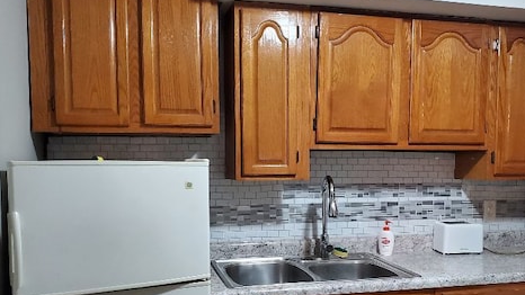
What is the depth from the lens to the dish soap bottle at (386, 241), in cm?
252.0
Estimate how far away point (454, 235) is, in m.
2.529
